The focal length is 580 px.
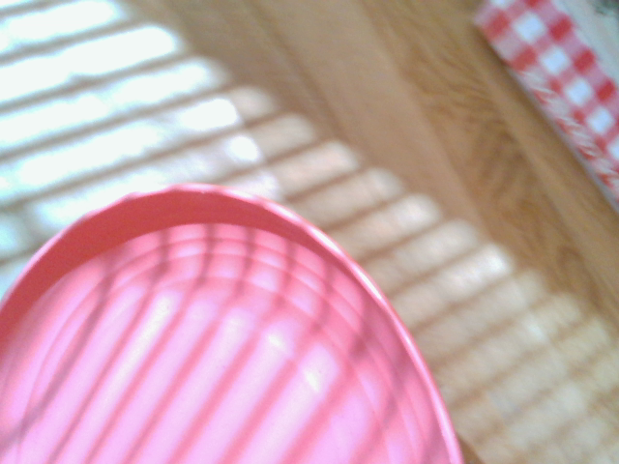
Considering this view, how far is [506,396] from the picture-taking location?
0.35 meters

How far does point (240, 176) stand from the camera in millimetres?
324

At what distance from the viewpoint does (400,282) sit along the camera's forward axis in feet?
1.13

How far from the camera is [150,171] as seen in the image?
0.31 meters

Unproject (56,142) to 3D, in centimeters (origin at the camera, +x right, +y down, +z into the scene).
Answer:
(-12.8, -4.2, 29.9)

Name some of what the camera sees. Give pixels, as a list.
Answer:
- plate [208,348]

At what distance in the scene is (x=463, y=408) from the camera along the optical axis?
343mm

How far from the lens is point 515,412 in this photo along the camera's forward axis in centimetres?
35.4

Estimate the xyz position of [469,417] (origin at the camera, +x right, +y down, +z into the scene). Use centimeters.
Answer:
(9.2, 11.1, 34.3)

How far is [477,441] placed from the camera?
342 millimetres

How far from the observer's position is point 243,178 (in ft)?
1.06
